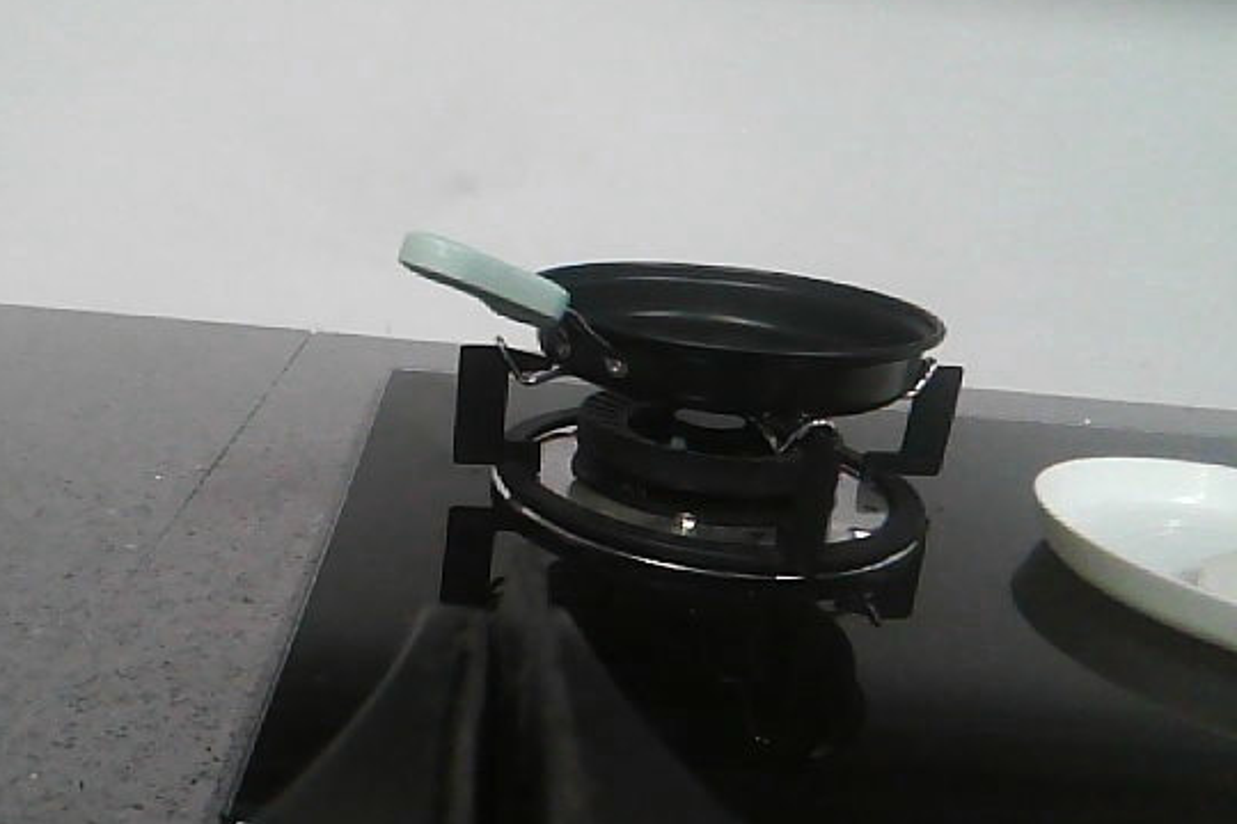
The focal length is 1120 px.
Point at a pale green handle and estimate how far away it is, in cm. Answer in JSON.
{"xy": [521, 296], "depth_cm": 34.3}
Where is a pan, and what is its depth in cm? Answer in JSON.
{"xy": [750, 330], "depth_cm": 50.4}
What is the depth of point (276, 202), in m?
0.70
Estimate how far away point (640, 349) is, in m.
0.38
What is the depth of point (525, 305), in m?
0.35
